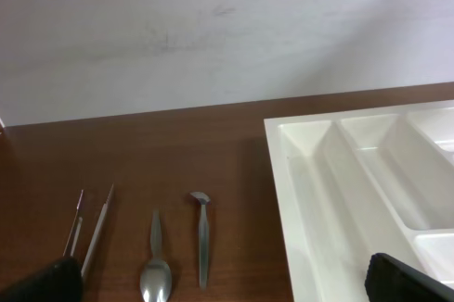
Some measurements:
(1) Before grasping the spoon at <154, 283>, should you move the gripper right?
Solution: no
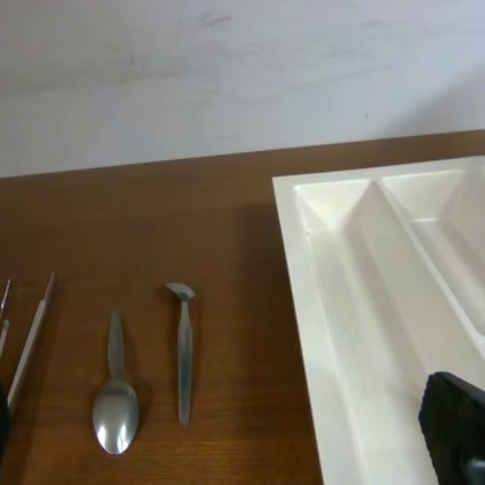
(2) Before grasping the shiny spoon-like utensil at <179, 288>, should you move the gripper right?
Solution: no
